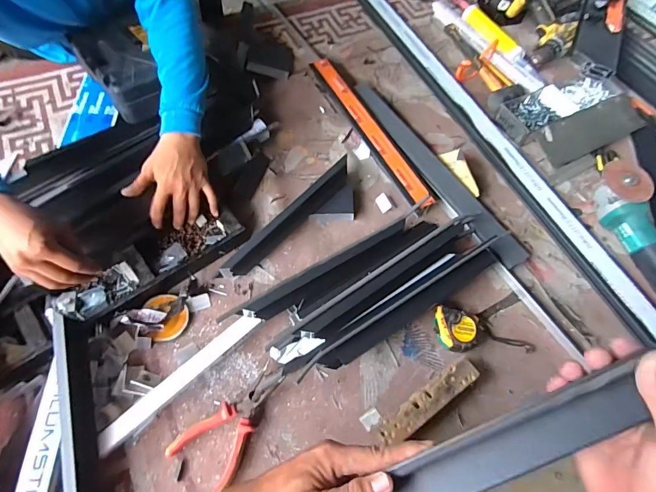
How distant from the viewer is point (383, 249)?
2.325ft

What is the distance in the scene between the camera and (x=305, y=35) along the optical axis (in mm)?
1021

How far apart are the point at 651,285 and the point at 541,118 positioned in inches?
16.08

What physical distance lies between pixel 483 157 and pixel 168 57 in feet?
2.135

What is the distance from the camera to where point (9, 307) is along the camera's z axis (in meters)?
0.620

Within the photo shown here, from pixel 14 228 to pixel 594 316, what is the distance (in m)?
0.929

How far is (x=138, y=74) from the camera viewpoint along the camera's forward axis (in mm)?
739

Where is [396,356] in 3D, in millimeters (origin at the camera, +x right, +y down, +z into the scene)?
(114, 184, 662)

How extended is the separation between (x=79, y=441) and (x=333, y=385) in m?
0.360

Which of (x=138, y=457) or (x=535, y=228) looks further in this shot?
(x=535, y=228)

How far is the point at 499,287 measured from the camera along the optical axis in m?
0.730

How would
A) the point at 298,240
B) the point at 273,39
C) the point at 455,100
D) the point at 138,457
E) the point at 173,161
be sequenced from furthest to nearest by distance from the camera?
the point at 273,39 → the point at 455,100 → the point at 298,240 → the point at 173,161 → the point at 138,457

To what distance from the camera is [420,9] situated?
1.085 metres

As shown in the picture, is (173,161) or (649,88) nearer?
(173,161)

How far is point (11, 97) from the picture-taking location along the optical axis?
2.855 feet

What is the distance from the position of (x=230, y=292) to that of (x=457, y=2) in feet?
3.264

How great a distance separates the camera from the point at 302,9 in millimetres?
1073

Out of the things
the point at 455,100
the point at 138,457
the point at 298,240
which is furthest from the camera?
the point at 455,100

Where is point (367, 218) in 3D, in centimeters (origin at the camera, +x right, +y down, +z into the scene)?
(8.0, -5.5, 79.1)

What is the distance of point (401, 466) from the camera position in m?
0.324

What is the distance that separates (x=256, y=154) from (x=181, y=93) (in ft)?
0.573

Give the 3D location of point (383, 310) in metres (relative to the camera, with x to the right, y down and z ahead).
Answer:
(0.093, 0.109, 0.663)

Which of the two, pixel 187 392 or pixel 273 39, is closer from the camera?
pixel 187 392
